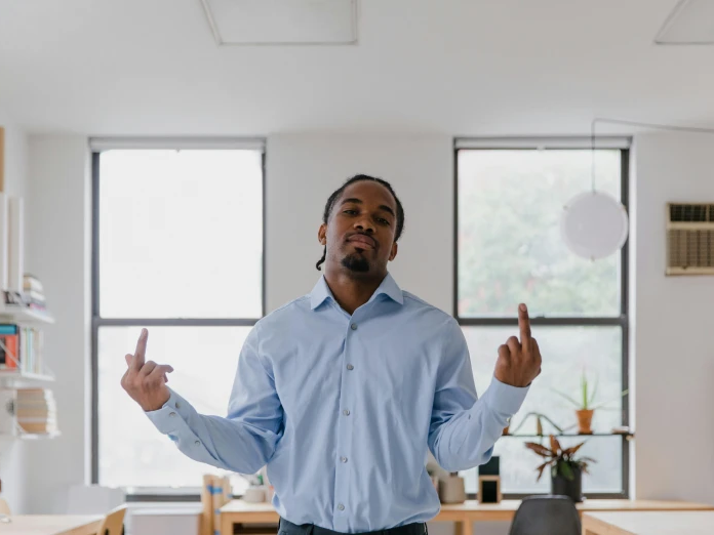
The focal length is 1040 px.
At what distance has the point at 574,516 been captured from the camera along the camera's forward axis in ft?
15.1

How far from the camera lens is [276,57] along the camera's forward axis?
14.9ft

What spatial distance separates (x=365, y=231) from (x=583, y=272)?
4.48 m

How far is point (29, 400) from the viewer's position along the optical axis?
5205mm

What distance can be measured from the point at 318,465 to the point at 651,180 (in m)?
4.61

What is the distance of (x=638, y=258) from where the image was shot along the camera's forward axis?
5.99 m

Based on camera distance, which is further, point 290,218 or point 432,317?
point 290,218

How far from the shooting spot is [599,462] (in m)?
6.06

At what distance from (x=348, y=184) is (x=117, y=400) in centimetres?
442

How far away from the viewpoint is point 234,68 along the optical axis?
15.4ft

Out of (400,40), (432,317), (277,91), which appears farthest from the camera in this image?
(277,91)

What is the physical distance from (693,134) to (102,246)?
3540mm

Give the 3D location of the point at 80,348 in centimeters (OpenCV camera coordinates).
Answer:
(-159, 47, 597)

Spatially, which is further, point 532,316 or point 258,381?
point 532,316

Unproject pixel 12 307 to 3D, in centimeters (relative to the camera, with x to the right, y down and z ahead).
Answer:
(-169, 20, 509)

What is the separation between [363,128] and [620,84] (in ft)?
4.94

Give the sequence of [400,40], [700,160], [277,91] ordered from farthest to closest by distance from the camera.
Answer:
1. [700,160]
2. [277,91]
3. [400,40]

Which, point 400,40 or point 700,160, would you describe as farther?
point 700,160

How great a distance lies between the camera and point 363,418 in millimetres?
1843

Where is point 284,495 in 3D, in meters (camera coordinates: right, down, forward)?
(-0.13, 0.41, 1.87)

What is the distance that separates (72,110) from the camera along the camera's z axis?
214 inches

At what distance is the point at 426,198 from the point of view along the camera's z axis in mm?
5998

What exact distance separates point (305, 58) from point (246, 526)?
8.57 ft
